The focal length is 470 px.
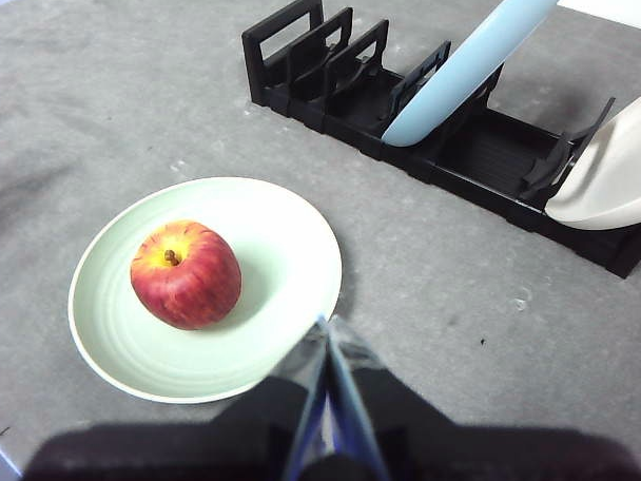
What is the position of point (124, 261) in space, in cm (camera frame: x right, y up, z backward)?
(-15.5, -1.6, -38.2)

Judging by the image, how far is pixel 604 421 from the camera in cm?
30.7

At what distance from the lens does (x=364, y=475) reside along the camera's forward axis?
0.083 meters

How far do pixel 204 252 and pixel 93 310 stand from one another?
105 millimetres

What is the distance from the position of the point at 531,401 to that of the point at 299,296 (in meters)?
0.176

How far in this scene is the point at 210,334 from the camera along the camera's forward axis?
0.348m

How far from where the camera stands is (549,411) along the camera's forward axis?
1.023 ft

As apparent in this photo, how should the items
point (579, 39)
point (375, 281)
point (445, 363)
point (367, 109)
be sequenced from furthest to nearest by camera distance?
point (579, 39), point (367, 109), point (375, 281), point (445, 363)

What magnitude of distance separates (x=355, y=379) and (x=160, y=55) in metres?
0.591

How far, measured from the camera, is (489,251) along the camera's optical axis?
393 millimetres

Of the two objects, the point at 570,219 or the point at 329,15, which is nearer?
the point at 570,219

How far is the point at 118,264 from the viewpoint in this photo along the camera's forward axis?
0.378 metres

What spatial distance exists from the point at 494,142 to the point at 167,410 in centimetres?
37.4

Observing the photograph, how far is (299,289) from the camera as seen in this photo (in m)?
0.370

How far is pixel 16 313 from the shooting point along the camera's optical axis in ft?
1.201

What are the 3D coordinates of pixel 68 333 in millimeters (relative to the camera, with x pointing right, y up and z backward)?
(-186, -69, -355)

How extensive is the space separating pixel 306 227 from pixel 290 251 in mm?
24

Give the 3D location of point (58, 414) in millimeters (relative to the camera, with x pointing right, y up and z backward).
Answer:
(-173, -115, -319)

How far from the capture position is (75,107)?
0.525 m

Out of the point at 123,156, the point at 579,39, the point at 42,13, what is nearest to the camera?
the point at 123,156

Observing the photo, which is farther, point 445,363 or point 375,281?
point 375,281

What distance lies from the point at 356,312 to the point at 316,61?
0.924 ft

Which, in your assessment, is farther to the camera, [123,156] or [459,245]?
[123,156]
